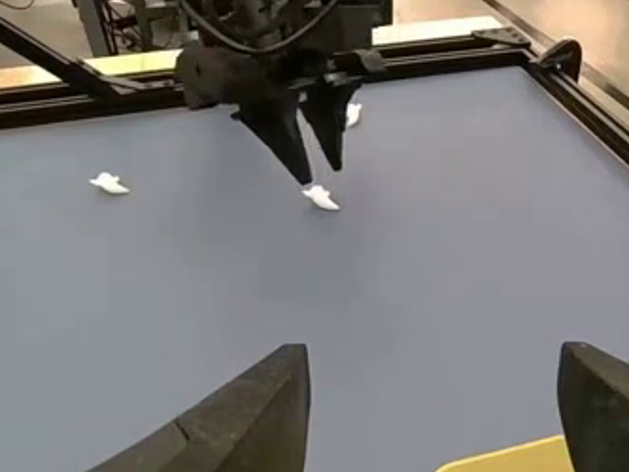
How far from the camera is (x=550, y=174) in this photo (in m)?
0.561

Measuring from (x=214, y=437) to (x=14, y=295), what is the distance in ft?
1.559

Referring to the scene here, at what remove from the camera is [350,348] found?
0.415m

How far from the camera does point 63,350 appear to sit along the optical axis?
440mm

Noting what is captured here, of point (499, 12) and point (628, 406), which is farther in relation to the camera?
point (499, 12)

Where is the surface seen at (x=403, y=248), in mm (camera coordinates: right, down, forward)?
(73, 10, 494)

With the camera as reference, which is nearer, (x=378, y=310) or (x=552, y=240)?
(x=378, y=310)

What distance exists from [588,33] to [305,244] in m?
3.033

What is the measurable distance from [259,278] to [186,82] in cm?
15.6

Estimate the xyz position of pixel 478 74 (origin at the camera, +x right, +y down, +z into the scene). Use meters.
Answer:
(0.202, -0.197, 0.747)

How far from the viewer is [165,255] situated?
514 millimetres

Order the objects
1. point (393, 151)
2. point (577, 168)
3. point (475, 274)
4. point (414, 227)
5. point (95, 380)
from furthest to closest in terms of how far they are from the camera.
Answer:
point (393, 151), point (577, 168), point (414, 227), point (475, 274), point (95, 380)

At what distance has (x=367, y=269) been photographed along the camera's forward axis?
0.478m

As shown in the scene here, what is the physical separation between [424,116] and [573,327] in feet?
1.090

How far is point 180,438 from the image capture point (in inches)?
2.75

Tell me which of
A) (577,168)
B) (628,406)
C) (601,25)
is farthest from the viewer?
(601,25)

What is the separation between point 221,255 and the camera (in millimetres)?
507

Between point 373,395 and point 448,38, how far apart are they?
57.2 cm

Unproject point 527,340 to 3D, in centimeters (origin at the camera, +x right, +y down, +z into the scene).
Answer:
(14.6, 7.1, 40.3)

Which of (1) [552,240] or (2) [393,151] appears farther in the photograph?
(2) [393,151]

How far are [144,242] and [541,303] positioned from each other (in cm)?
32.4

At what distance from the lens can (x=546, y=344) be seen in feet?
1.308

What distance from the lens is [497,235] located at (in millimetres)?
496
